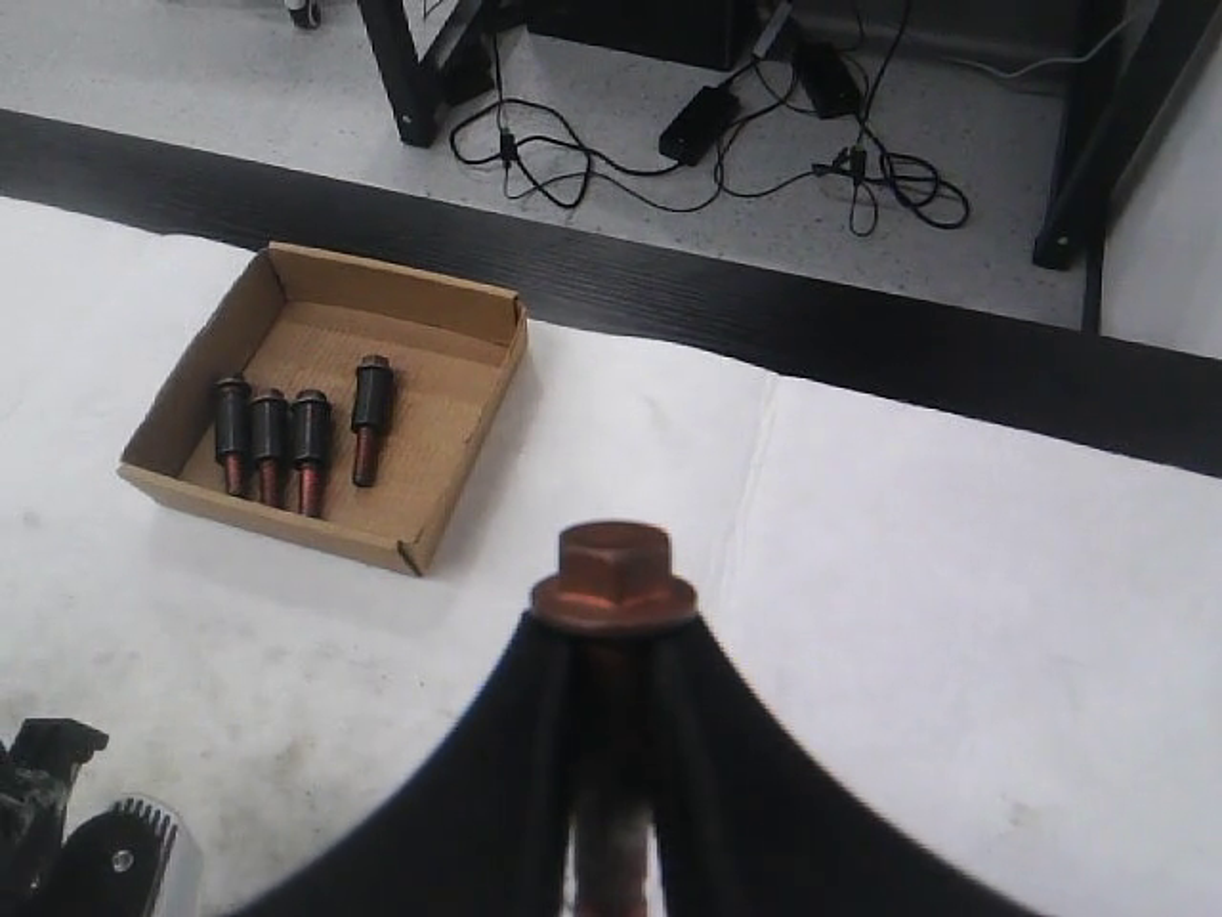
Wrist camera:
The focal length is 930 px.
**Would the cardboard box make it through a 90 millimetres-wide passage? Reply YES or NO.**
NO

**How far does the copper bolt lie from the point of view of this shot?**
109 millimetres

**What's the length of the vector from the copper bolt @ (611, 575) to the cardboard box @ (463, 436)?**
401 millimetres

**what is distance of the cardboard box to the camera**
502 millimetres

